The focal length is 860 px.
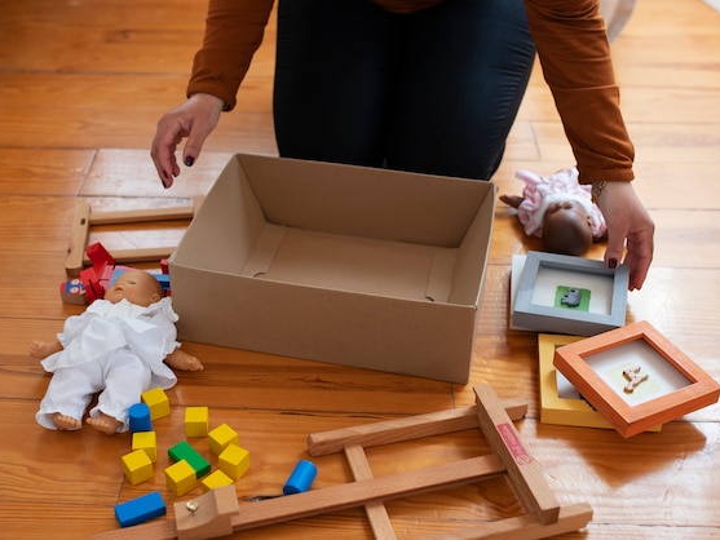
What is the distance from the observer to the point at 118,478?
3.23ft

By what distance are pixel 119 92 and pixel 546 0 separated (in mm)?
996

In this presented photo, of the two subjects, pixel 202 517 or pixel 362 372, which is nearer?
pixel 202 517

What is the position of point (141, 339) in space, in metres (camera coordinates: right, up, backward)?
(-0.27, -0.09, -1.07)

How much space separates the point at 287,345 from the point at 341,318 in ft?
0.34

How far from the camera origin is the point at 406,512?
0.95m

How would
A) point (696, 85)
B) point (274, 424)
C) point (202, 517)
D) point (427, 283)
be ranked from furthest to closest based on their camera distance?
point (696, 85) → point (427, 283) → point (274, 424) → point (202, 517)

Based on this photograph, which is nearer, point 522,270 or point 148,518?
point 148,518

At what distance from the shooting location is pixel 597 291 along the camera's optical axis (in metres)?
1.21

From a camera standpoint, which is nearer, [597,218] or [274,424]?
[274,424]

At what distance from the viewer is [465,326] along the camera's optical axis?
1.02 metres

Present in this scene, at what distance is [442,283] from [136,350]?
1.45ft

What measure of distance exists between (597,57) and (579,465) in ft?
1.69

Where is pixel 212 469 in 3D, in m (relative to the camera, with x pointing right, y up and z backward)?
(-0.17, -0.23, -1.01)

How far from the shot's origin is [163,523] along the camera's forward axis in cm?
90

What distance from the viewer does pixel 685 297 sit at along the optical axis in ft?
4.14

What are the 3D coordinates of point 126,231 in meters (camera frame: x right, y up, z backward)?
(-0.38, 0.06, -1.38)

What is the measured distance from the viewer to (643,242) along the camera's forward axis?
1106 millimetres

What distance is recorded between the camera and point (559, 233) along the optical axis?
1290mm

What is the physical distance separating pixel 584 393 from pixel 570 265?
243 millimetres

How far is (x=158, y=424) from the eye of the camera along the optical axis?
1054 millimetres

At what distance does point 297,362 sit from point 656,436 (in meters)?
0.46

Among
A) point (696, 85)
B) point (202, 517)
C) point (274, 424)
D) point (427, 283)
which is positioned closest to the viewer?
point (202, 517)
